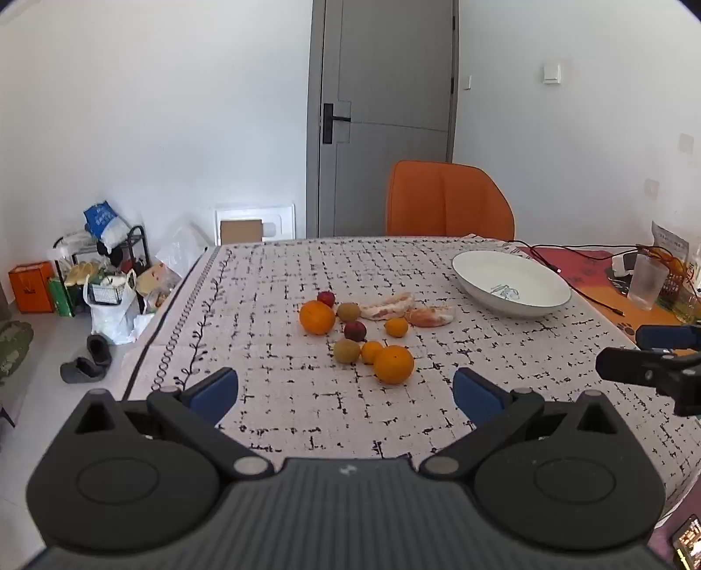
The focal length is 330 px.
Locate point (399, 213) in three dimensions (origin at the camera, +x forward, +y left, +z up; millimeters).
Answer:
(886, -145, 221)

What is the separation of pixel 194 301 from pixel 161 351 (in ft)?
0.384

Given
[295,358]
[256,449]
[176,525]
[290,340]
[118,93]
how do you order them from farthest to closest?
1. [118,93]
2. [290,340]
3. [295,358]
4. [256,449]
5. [176,525]

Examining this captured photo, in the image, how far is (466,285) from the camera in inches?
17.57

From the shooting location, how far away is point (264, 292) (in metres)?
0.464

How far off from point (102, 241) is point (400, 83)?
191.5 cm

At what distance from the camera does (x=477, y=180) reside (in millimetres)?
995

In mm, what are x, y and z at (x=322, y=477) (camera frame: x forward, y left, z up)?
(56, 5, -36)

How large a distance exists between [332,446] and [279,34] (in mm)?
1912

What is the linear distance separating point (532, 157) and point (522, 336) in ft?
3.785

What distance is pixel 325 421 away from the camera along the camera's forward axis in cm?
26.6

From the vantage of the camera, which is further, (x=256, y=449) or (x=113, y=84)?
(x=113, y=84)

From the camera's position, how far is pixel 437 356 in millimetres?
351

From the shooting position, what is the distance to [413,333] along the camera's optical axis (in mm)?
389

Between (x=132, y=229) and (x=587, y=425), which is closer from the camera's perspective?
(x=587, y=425)

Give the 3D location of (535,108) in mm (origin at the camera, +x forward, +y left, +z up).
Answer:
(1061, -801, 786)

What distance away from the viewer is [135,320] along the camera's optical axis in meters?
1.449

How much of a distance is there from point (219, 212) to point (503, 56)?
5.737ft

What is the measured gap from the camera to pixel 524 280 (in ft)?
1.684

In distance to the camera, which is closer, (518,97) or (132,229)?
(518,97)

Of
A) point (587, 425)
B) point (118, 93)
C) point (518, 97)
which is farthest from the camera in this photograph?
point (118, 93)

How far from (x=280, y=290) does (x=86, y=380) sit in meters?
1.390

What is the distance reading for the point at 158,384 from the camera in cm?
28.2
